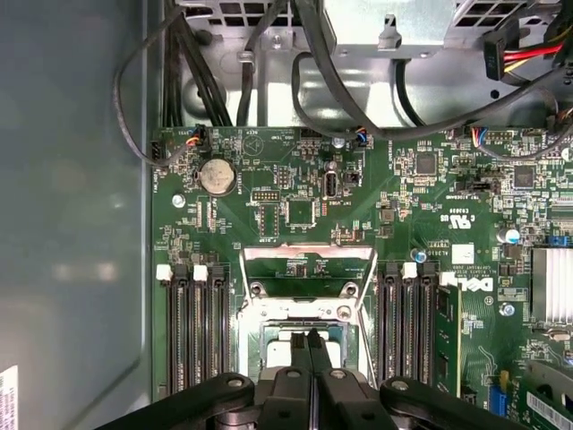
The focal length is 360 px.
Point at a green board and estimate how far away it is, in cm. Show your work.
Position in the image: (431, 196)
Opposite edges: (153, 261), (531, 272)
Apparent span = √((531 - 153)² + (272 - 261)²) = 378 px
Actual span ≈ 22.5 cm
Distance = focal length · actual span / apparent span = 360 · 22.5 / 378 = 21.4 cm
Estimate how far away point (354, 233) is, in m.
0.21
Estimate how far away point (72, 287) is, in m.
0.14
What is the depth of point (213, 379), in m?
0.11
